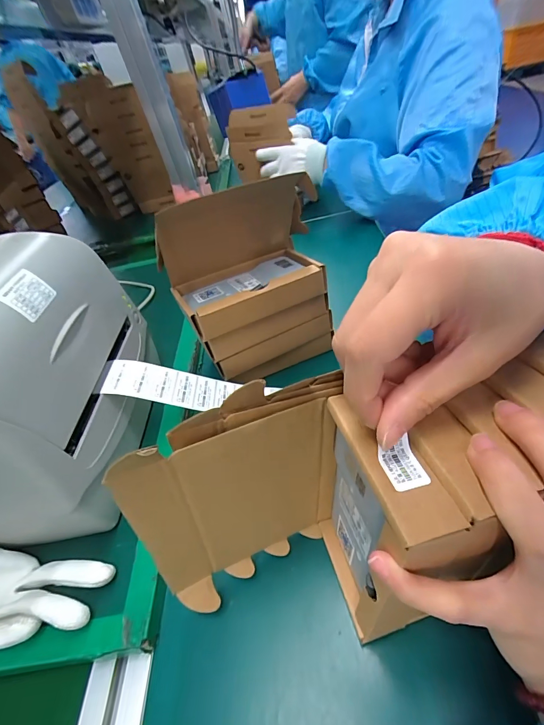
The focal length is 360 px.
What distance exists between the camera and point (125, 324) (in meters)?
0.363

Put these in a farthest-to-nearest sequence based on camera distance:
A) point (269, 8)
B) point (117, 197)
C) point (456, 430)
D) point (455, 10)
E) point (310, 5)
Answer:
1. point (269, 8)
2. point (310, 5)
3. point (117, 197)
4. point (455, 10)
5. point (456, 430)

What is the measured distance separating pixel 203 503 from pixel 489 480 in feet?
0.450

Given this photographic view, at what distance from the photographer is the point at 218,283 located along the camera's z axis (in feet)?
1.208

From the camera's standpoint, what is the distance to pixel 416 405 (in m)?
0.137

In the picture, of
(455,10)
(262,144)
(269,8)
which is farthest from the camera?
(269,8)

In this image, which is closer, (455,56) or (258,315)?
(258,315)

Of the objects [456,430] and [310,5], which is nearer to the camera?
[456,430]

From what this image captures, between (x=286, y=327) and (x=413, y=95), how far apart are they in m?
0.465

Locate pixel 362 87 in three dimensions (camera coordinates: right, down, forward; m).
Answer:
(0.169, -0.497, 0.659)

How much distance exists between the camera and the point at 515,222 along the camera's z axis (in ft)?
0.566

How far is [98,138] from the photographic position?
763mm

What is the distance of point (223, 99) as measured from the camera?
0.838 metres

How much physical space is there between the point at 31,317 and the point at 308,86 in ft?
4.532

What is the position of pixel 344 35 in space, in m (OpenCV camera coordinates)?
(0.224, -0.973, 1.093)

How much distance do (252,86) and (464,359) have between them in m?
0.898

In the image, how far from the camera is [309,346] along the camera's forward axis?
1.300 feet

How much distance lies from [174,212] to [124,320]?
0.131 meters

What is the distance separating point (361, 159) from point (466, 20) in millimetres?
209

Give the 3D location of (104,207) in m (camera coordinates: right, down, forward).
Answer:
(-0.366, -0.340, 0.834)

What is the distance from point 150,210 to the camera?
34.52 inches

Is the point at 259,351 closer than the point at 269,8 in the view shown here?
Yes

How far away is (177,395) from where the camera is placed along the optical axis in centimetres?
31.8
